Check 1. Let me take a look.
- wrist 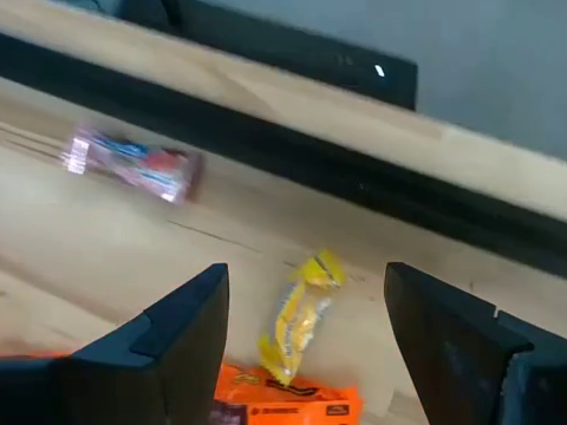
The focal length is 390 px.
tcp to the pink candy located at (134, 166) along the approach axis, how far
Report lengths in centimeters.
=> 7.9 cm
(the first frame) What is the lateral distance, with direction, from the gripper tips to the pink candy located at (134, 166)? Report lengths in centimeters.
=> left 7.8 cm
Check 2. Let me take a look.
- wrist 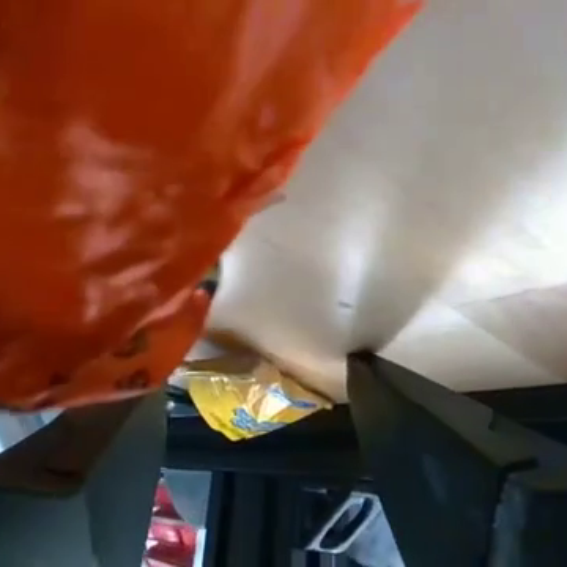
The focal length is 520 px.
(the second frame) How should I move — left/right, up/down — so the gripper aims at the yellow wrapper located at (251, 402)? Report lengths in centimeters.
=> left 0.4 cm / down 0.9 cm
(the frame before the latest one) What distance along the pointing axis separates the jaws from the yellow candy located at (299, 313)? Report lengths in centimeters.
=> 4.0 cm
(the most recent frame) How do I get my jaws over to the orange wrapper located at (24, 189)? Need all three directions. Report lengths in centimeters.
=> left 2.6 cm / up 4.9 cm / back 5.6 cm
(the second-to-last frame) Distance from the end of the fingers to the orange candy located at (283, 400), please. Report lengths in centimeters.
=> 7.0 cm
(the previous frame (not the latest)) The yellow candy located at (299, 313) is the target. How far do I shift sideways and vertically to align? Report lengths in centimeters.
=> left 0.2 cm / down 3.9 cm
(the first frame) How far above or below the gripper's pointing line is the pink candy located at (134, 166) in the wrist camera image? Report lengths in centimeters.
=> up 1.4 cm
